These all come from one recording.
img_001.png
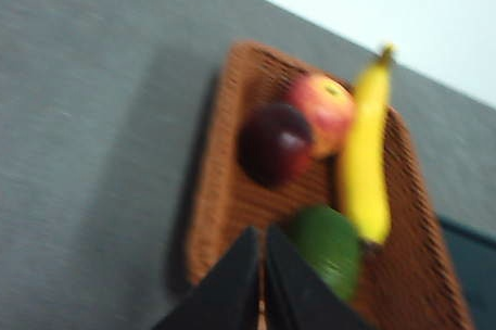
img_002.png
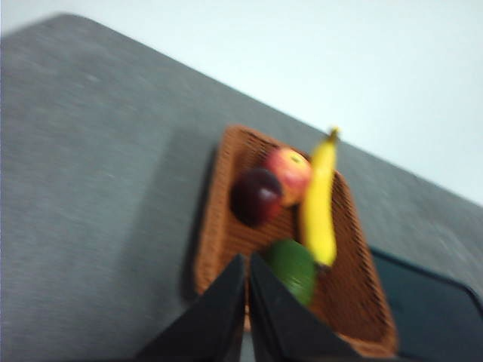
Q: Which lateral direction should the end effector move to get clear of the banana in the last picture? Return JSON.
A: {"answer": "left"}
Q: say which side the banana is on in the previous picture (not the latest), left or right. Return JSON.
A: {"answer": "right"}
